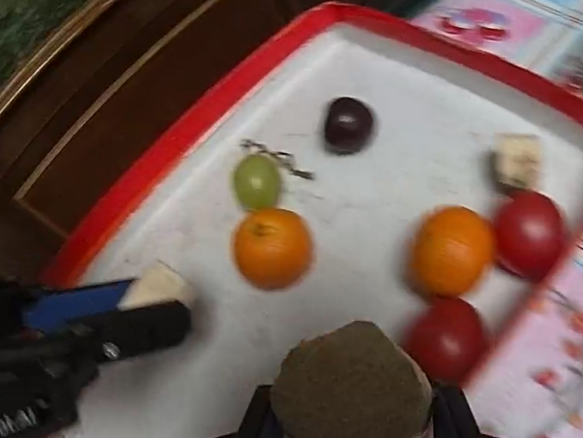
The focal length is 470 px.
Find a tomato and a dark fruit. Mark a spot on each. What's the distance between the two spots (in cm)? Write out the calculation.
Tomato: at (531, 232), depth ≈ 16.3 cm
Dark fruit: at (350, 122), depth ≈ 21.0 cm
Offset across the image ≈ 8.8 cm
Depth offset = 21.0 − 16.3 = 4.7 cm
Straight-line distance = √(offset across the image² + depth offset²) = √(8.8² + 4.7²) = 10.0 cm
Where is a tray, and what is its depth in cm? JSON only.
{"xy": [438, 98], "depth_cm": 23.1}
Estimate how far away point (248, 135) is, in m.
0.255
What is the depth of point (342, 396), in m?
0.103
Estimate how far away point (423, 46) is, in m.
0.226
